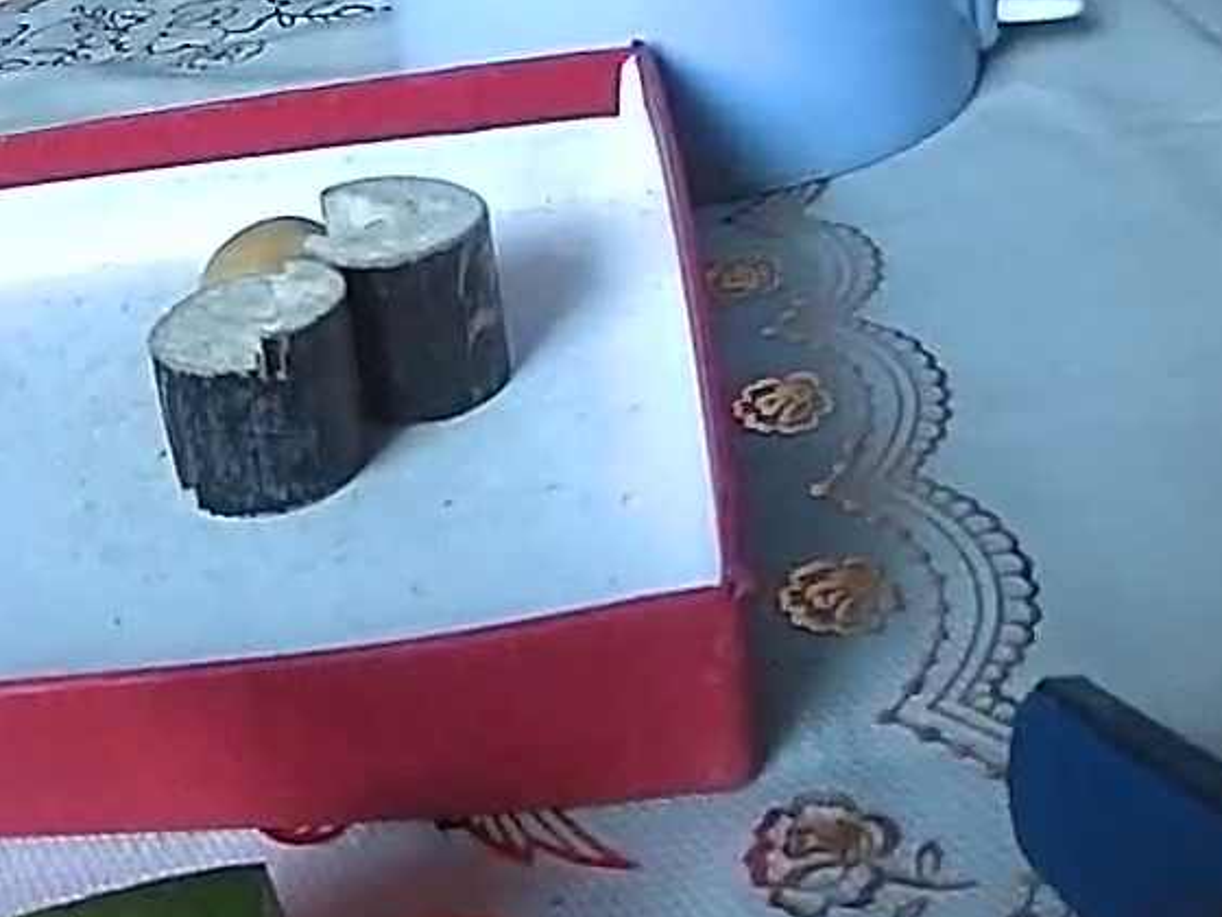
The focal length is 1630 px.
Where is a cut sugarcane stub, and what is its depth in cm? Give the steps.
Position in the image: (406, 236)
Edge pixels: (395, 174), (433, 420)
Apparent span = sqrt((433 - 395)^2 + (420 - 174)^2) = 249 px
Actual span ≈ 4.7 cm
Distance from the camera = focal length * actual span / apparent span = 1630 * 4.7 / 249 = 30.8 cm
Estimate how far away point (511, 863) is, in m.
0.201
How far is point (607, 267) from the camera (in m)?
0.335
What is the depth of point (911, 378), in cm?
28.5
